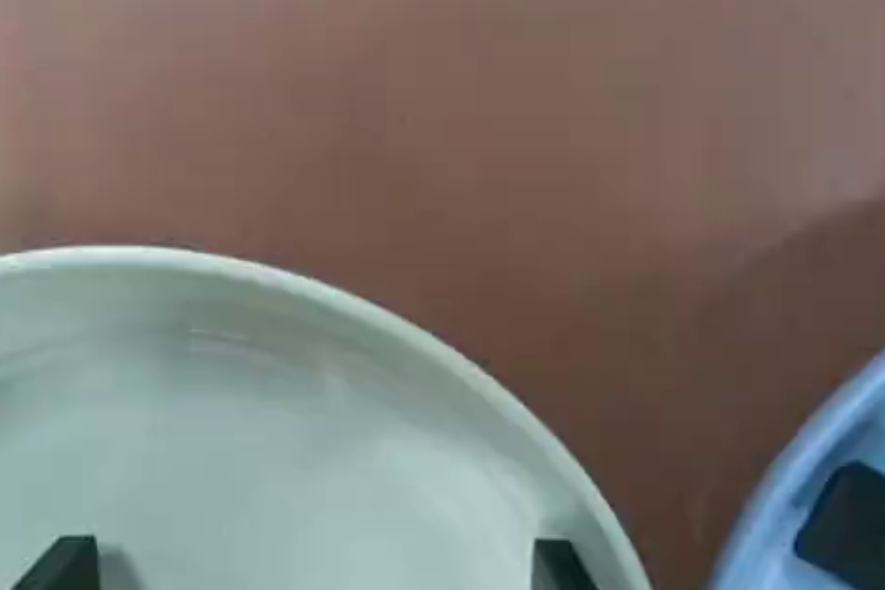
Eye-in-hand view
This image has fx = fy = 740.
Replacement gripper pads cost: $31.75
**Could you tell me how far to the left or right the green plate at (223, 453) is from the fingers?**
1.8cm left

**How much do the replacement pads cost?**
$31.75

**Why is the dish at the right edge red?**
It's blue, not red.

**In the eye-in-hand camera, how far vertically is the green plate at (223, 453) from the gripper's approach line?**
2.3cm up

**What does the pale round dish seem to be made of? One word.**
Ceramic

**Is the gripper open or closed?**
The gripper is open.

